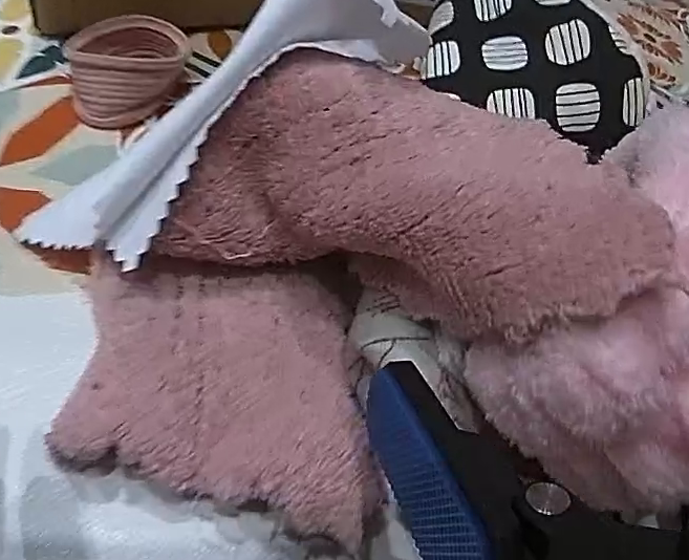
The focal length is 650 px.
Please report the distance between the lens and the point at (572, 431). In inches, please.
4.1 in

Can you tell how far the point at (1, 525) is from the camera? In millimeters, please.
117 mm

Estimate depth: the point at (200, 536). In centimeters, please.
12.9 cm

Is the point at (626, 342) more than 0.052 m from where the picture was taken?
yes

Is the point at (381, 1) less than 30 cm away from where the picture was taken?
yes

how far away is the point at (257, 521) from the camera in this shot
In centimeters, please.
13.4 cm

